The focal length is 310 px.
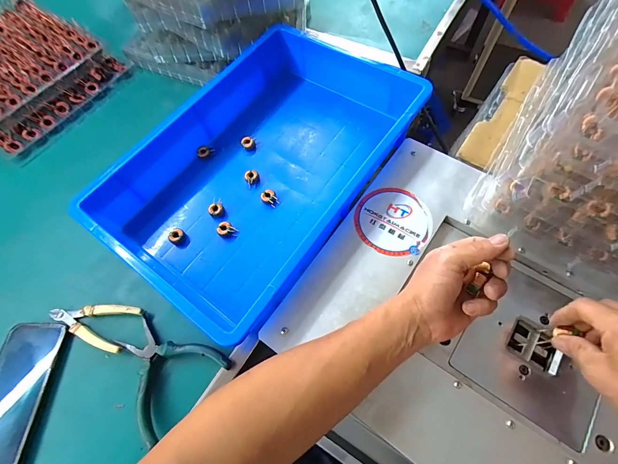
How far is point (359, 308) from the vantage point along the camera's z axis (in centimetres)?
35.5

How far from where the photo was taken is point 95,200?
403 millimetres

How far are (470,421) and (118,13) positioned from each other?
0.874m

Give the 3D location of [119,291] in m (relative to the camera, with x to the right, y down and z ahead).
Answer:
(-0.256, 0.080, 0.418)

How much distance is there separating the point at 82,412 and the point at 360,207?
409mm

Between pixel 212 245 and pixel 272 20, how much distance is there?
0.422 m

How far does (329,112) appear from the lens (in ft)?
1.759

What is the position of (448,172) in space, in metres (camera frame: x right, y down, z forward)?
(0.193, -0.083, 0.427)

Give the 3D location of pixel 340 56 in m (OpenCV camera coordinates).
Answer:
(0.051, -0.286, 0.502)

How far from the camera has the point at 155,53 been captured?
0.586m

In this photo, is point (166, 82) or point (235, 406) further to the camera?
point (166, 82)

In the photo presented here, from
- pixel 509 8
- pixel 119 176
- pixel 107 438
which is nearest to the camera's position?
pixel 107 438

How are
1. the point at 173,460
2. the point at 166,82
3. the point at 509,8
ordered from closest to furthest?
the point at 173,460
the point at 166,82
the point at 509,8

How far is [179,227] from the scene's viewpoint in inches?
17.59

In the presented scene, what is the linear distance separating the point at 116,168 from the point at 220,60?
0.318 m

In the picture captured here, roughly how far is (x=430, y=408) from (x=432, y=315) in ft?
0.324

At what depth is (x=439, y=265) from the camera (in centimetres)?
29.9

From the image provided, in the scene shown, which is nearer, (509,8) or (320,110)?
(320,110)

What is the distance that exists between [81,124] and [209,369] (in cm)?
51.3

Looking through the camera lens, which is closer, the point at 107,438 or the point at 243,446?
the point at 243,446

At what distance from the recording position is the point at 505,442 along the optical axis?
29.5 cm

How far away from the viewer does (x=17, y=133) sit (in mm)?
553

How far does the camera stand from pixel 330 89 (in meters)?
0.544
